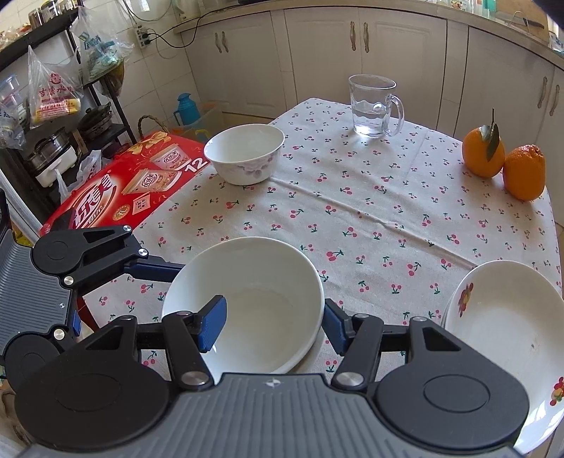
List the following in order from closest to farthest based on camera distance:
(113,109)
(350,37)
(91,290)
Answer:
1. (91,290)
2. (350,37)
3. (113,109)

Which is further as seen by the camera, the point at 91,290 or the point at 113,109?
the point at 113,109

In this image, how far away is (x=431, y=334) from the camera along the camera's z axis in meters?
0.078

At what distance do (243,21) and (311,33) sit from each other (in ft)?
1.373

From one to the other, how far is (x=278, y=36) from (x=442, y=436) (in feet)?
4.840

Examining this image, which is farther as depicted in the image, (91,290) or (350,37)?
(350,37)

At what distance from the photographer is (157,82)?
1.399 m

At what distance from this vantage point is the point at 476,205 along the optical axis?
0.286 metres

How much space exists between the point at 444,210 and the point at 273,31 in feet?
4.218

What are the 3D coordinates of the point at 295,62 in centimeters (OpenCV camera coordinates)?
(11.6, -92.1, 111.0)

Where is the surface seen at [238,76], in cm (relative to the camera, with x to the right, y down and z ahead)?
(-21.8, -102.9, 139.1)

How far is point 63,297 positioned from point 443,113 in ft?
4.154

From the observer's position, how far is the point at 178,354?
0.066 metres

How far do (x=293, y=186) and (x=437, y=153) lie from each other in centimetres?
26.3

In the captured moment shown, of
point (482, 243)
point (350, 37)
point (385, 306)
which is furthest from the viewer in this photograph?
point (350, 37)

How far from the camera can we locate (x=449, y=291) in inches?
8.74

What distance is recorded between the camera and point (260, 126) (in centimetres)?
37.2

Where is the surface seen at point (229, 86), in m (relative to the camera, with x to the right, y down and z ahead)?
(-0.285, -1.021, 1.488)

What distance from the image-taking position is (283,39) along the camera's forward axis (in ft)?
3.400

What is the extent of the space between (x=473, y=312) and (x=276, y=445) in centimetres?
24.6

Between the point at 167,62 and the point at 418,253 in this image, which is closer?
the point at 418,253

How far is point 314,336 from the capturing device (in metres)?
0.124

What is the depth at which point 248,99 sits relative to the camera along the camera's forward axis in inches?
58.77
